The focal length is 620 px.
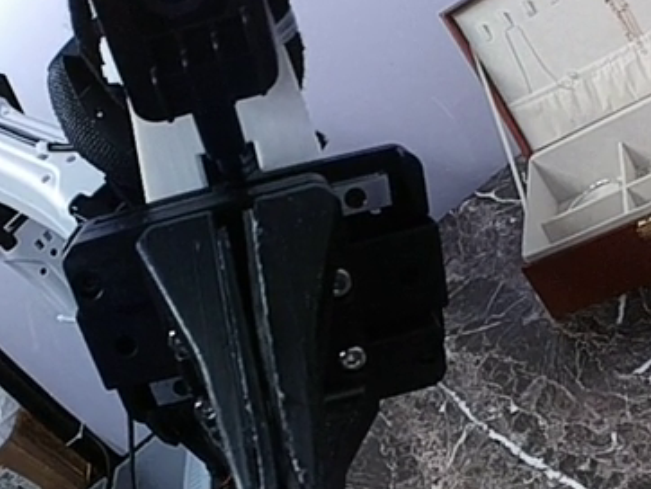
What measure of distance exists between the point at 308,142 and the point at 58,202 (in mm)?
200

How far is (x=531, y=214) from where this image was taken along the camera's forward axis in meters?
0.507

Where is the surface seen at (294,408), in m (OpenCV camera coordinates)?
(-0.005, 0.028, 0.103)

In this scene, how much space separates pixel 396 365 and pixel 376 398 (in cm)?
1.5

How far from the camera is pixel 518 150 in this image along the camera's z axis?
23.14 inches

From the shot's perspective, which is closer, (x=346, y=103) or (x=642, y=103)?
(x=642, y=103)

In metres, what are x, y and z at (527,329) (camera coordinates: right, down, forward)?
(0.168, 0.069, 0.491)

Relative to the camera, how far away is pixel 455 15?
57.6cm

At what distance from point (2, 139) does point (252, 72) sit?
0.290 metres

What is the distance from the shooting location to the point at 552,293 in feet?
1.516

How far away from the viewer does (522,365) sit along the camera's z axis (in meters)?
0.459

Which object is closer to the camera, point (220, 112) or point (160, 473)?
point (220, 112)

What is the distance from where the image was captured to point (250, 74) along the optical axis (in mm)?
137

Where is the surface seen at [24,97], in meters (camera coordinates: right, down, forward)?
(-0.376, -0.189, 0.699)

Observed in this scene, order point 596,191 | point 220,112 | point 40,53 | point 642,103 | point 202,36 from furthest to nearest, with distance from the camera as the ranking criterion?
point 40,53
point 596,191
point 642,103
point 220,112
point 202,36

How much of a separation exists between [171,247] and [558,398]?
35.2cm

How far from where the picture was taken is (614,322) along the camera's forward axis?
42.5 cm

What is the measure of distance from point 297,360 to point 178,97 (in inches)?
2.67

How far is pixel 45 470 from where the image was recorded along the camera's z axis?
2.624 feet

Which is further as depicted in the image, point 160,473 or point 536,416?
point 160,473

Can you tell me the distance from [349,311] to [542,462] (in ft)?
0.904

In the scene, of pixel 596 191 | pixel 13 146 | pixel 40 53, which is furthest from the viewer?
pixel 40 53

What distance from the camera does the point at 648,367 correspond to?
14.52 inches
